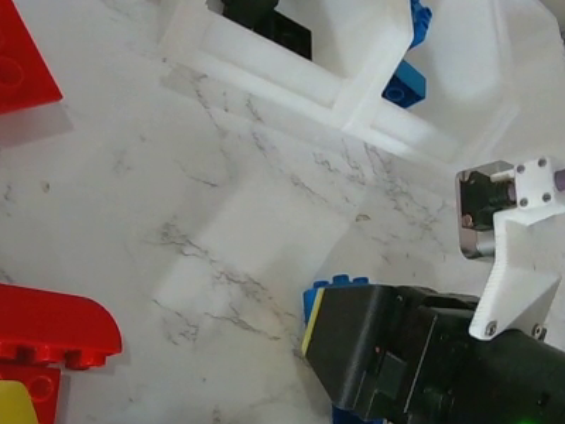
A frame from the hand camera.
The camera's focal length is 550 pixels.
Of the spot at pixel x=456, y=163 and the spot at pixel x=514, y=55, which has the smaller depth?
spot at pixel x=456, y=163
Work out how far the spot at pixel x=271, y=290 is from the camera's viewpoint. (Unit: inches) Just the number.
11.9
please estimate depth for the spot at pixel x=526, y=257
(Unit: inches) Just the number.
8.7
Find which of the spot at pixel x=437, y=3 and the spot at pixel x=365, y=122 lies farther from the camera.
spot at pixel x=437, y=3
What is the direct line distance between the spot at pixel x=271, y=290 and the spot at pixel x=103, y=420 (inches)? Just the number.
4.4
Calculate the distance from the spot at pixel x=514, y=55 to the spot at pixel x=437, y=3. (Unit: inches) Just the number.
4.7
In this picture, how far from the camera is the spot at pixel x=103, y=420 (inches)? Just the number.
8.9
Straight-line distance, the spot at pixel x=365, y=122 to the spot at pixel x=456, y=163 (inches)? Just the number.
3.8
